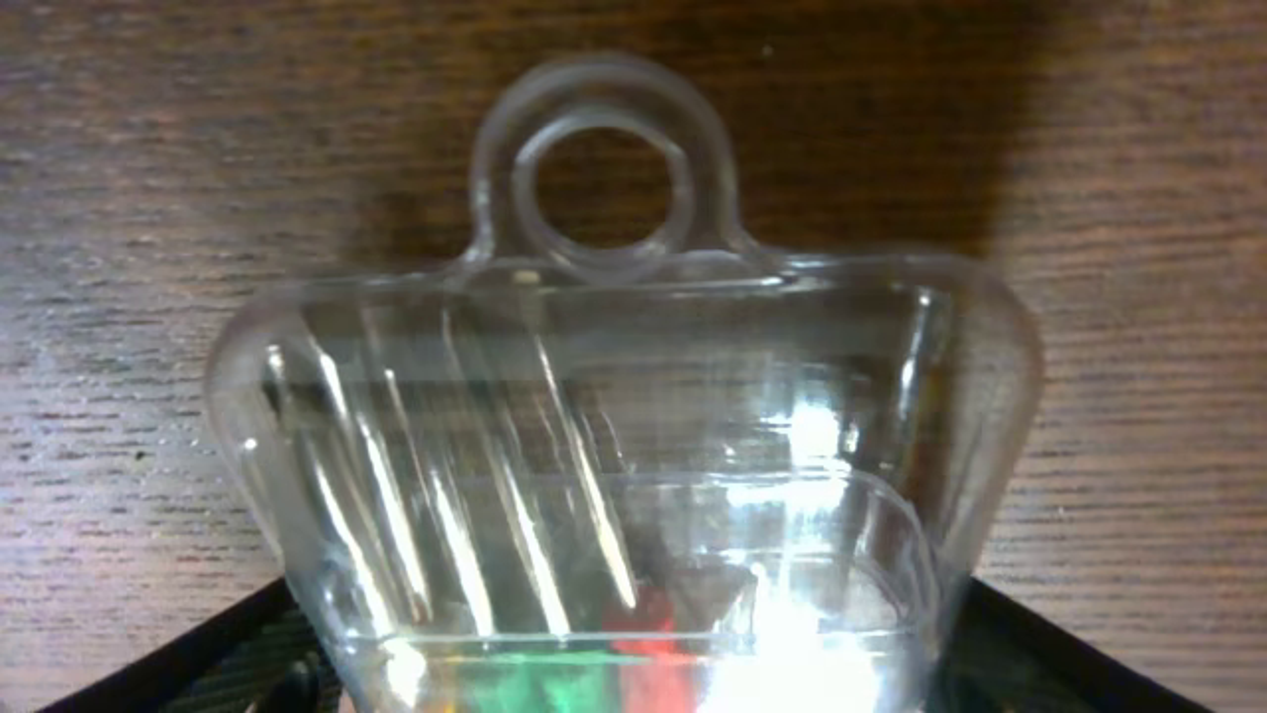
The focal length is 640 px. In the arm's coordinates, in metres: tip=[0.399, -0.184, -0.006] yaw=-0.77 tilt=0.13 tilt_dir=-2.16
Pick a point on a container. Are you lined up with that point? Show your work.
Container: at (622, 466)
Going straight down, the gripper lands at: (626, 576)
Gap right in the picture ≈ -0.001 m
Gap up in the picture ≈ 0.028 m
Picture right, in the arm's axes = (cos(yaw), sin(yaw)) = (cos(-0.77), sin(-0.77)) = (0.718, -0.696)
Picture up, in the arm's axes = (-sin(yaw), cos(yaw)) = (0.696, 0.718)
Move = gap right × picture right + gap up × picture up = -0.001 × (0.718, -0.696) + 0.028 × (0.696, 0.718) = (0.019, 0.021) m
Target = tip + move = (0.399, -0.184) + (0.019, 0.021) = (0.418, -0.163) m
Length of the move = √(0.019² + 0.021²) = 0.028 m
Lined up (within 0.02 m)? 0.028 ≥ 0.02, so no
